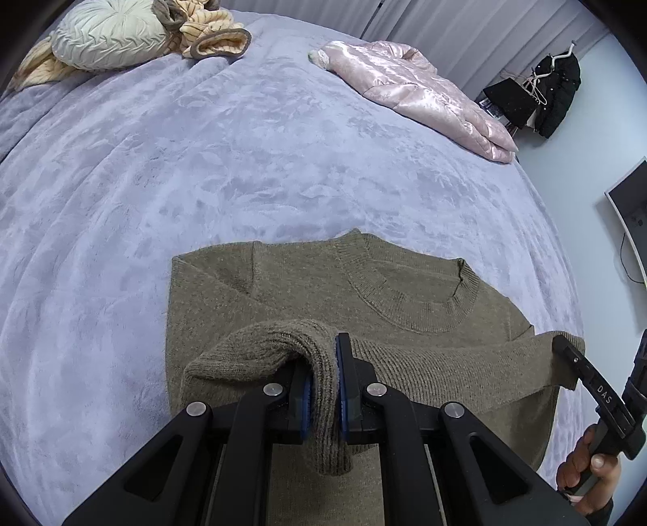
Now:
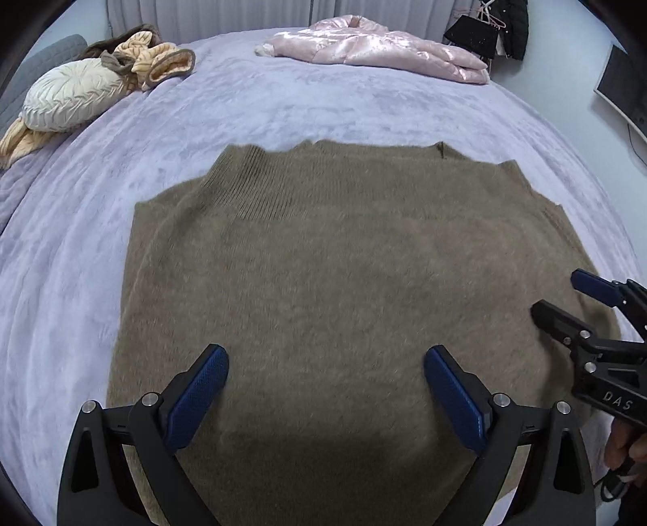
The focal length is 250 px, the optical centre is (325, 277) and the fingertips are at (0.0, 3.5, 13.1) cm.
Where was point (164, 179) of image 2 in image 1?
[203, 219]
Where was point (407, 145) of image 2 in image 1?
[435, 255]
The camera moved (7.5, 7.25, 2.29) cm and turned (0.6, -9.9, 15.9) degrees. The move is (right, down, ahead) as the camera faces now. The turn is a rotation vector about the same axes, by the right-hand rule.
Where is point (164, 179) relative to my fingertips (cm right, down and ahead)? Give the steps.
Same point in image 1: (203, 219)
Lens distortion: too large to triangulate
Depth ≈ 18.9 cm
Right of the camera ≈ -15.4 cm
Down from the camera ≈ -9.3 cm
Offset = (right, down, depth) - fingertips = (-15.4, -9.3, 18.9) - (0.0, 3.5, 13.1) = (-15.4, -12.8, 5.8) cm
Would closing now pinch that exact spot? no
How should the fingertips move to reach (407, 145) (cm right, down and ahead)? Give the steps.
Same point in image 1: (435, 255)
Lens distortion: significant, but it mostly cancels in the depth
Corrected for the turn = (435, 255) rotated by (-0.6, 9.9, -15.9) degrees = (479, 217)
Parallax in x = 479 - 407 = 72 px
Pixels from centre = 479 - 325 = 154 px
Depth = (focal length * move right - pixels from centre * move ahead) / parallax = (250 * 7.5 - 154 * 2.29) / 72 = (1875 - 352.66) / 72 = 1522.34 / 72 = 21.1 cm
Right of the camera ≈ 8.0 cm
Down from the camera ≈ -12.8 cm
Offset = (right, down, depth) - fingertips = (8.0, -12.8, 21.1) - (0.0, 3.5, 13.1) = (8.0, -16.3, 8.0) cm
Would closing now pinch that exact spot? no
